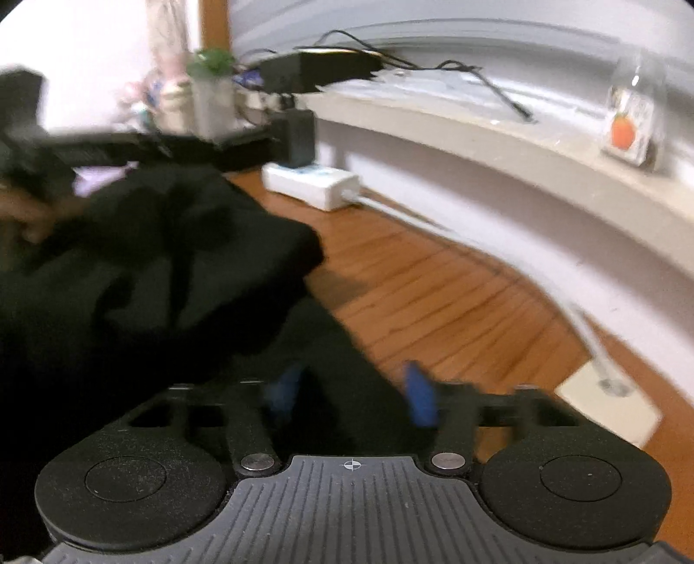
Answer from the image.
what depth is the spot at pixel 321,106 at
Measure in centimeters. 32.5 cm
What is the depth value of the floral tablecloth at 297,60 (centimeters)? I don't see any floral tablecloth in this image.
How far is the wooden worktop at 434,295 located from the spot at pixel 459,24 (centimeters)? 28.4 cm
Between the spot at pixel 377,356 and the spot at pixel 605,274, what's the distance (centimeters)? 17.1 cm
